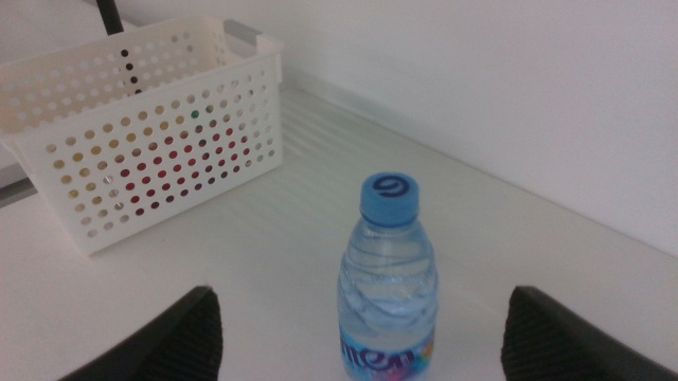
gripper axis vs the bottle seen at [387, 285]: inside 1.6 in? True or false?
False.
